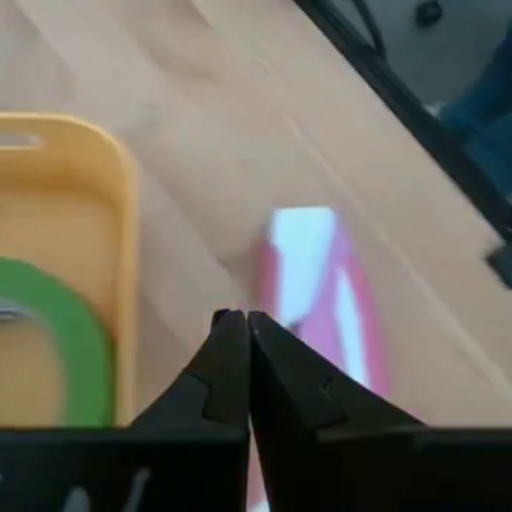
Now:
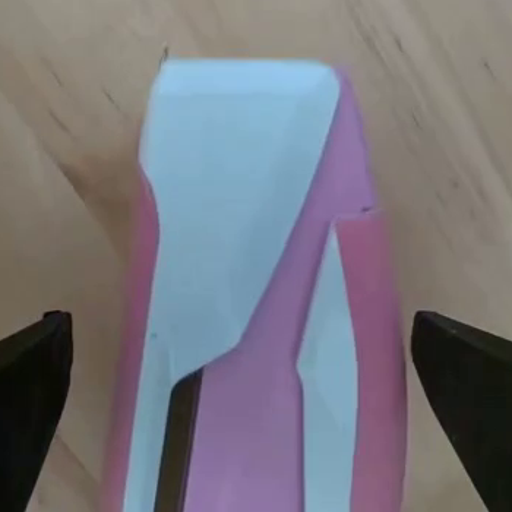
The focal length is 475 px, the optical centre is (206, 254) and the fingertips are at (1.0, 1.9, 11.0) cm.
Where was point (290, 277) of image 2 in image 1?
[325, 284]
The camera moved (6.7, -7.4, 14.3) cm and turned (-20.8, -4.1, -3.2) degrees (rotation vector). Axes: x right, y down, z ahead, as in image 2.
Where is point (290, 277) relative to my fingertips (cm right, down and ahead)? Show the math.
Same point in image 1: (325, 284)
Lens distortion: small
Without the rotation = (325, 284) rotated by (20.8, 4.1, 3.2) degrees = (371, 114)
Disparity in y = 114 - 277 = -163 px
Pixels from centre = 114 - 254 = -140 px
Depth = (focal length * move down - pixels from centre * move ahead) / disparity = (475 * (-7.4) - (-140) * 14.3) / (-163) = (-3515 - (-2002)) / (-163) = -1513 / (-163) = 9.3 cm
Right of the camera = (x - centre x) * depth / focal length = (290 - 206) * 9.3 / 475 = 1.6 cm
Down from the camera = (y - centre y) * depth / focal length = (277 - 254) * 9.3 / 475 = 0.5 cm
From the fingertips = (right, down, depth) - fingertips = (1.6, 0.5, 9.3) - (1.0, 1.9, 11.0) = (0.6, -1.4, -1.7) cm
Between the fingers? no
